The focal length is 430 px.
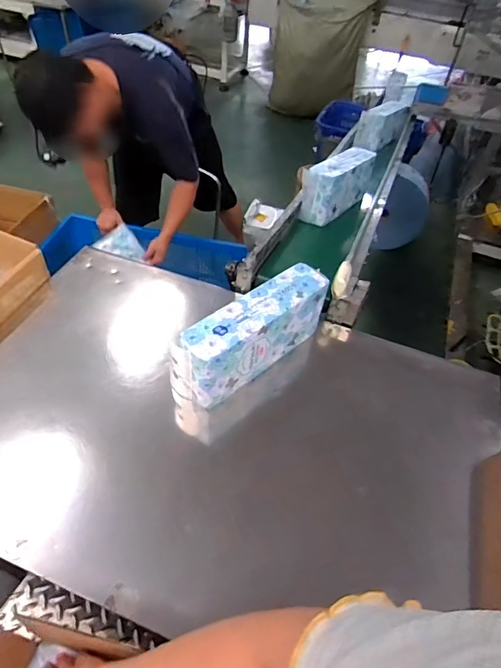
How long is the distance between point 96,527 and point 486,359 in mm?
2007

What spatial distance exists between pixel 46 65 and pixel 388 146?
1589 mm

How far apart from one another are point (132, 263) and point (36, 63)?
0.606m

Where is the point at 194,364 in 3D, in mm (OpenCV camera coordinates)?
(-102, 55, 786)

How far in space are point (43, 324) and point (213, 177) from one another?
117.0 cm

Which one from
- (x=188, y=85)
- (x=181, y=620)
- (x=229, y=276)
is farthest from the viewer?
(x=188, y=85)

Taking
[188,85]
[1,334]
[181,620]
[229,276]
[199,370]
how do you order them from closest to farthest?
[181,620]
[199,370]
[1,334]
[229,276]
[188,85]

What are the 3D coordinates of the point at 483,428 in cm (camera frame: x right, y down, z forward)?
(50.3, 20.3, 93.0)

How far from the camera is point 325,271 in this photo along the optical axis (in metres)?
1.503

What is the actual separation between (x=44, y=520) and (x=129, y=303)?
1.668 feet

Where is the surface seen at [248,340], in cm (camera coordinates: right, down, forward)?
(-0.3, 1.2, 82.1)

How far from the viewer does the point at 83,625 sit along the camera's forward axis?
0.888 metres

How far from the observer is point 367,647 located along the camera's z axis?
0.902 ft

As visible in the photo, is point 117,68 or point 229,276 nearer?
point 229,276

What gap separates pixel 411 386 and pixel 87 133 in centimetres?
121.0

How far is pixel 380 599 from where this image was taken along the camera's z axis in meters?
0.350

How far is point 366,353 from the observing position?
3.558 feet

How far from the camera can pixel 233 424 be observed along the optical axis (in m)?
0.997

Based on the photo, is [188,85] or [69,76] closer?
[69,76]

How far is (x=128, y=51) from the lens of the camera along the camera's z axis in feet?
4.316

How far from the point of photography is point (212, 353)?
77.2cm

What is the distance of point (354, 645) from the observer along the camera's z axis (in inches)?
11.18
